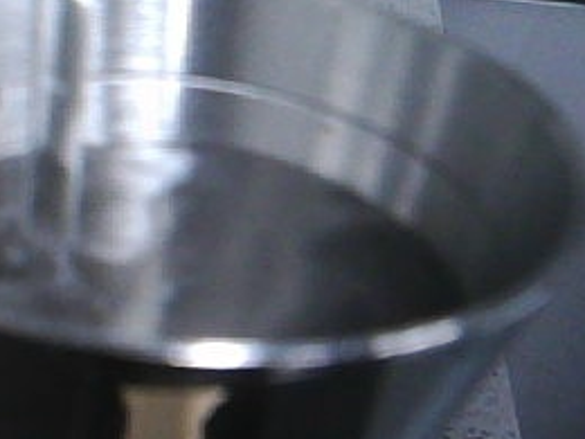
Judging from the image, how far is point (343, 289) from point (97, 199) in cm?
About 2.3 cm
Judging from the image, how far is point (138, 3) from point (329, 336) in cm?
About 3.3 cm
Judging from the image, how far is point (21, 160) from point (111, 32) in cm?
About 1.4 cm
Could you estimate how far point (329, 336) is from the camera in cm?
About 9.7 cm
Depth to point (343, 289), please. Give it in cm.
About 9.9 cm
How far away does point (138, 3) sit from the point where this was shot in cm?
About 9.4 cm
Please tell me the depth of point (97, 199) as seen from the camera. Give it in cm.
About 9.6 cm
